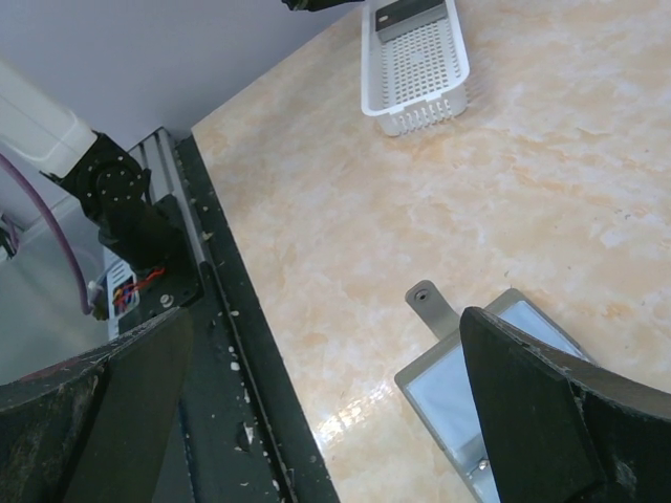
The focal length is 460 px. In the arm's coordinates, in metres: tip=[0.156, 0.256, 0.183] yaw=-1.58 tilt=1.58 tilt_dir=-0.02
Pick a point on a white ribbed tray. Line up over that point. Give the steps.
White ribbed tray: at (416, 67)
Where the gripper would land: (446, 458)
Offset right in the image ≈ 0.037 m, ignoring height (the point only appears left of the landing spot because of the viewpoint)
Offset up in the image ≈ 0.409 m
Image right, in the arm's axes = (cos(yaw), sin(yaw)) = (cos(-1.58), sin(-1.58)) = (-0.009, -1.000)
Image up, in the arm's axes = (-sin(yaw), cos(yaw)) = (1.000, -0.009)
Move = offset right × image right + offset up × image up = 0.037 × (-0.009, -1.000) + 0.409 × (1.000, -0.009) = (0.409, -0.041) m
Goal = tip + move = (0.156, 0.256) + (0.409, -0.041) = (0.565, 0.215) m
Length of the move = √(0.409² + (-0.041)²) = 0.411 m
Lined up to begin with (within 0.02 m)? 0.411 ≥ 0.02, so no
